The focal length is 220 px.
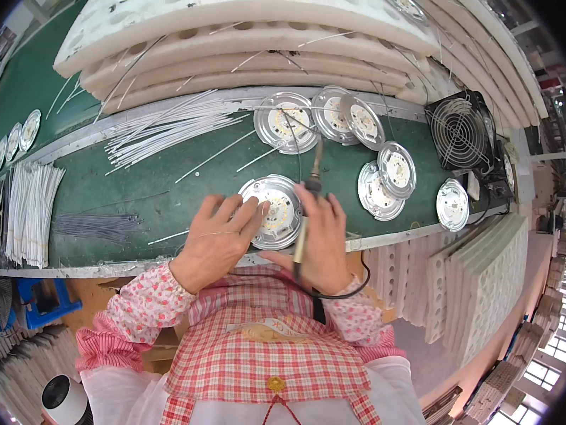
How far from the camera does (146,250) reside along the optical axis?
27.9 centimetres

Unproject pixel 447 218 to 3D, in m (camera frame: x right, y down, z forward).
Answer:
(0.360, 0.008, 0.374)

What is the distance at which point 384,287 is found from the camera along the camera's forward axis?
93.3 centimetres

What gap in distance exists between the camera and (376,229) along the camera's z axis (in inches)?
13.79

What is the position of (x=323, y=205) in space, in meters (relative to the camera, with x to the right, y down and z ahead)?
(0.054, -0.009, 0.285)

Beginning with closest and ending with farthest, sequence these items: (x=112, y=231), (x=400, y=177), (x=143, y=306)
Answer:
(x=143, y=306) → (x=112, y=231) → (x=400, y=177)

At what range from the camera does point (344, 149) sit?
344mm

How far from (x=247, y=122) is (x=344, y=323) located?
0.335 meters

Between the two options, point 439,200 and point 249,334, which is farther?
point 439,200

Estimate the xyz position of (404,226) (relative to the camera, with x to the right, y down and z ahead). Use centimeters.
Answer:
(23.3, 2.3, 36.8)

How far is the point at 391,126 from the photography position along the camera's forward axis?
1.169 ft

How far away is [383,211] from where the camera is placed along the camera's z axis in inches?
13.93

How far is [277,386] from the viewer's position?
0.549 feet

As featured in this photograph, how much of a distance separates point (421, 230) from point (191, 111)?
1.524 feet

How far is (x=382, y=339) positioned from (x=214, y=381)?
0.912 ft

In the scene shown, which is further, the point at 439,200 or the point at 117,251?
the point at 439,200

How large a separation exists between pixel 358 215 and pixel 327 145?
12.5 cm

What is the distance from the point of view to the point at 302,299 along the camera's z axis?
39.1 centimetres

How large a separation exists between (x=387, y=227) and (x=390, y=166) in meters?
0.106

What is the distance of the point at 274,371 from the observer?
7.37 inches

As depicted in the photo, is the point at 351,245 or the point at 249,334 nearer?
the point at 249,334

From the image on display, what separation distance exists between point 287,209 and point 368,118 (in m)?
0.215

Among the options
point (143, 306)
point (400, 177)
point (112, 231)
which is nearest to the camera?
point (143, 306)
